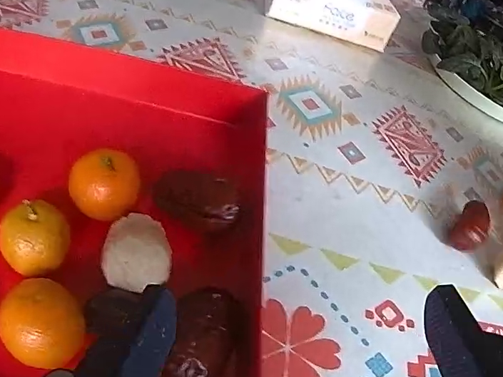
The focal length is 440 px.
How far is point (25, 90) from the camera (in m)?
0.238
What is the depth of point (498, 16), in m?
3.460
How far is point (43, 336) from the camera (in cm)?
12.7
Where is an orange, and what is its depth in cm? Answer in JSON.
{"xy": [38, 313], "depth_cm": 13.0}
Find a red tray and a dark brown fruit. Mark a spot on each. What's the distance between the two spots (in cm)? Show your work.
Red tray: at (18, 102), depth ≈ 22.9 cm
Dark brown fruit: at (205, 201), depth ≈ 20.4 cm
Offset across the image ≈ 14.2 cm
Depth offset = 22.9 − 20.4 = 2.5 cm
Straight-line distance = √(offset across the image² + depth offset²) = √(14.2² + 2.5²) = 14.4 cm
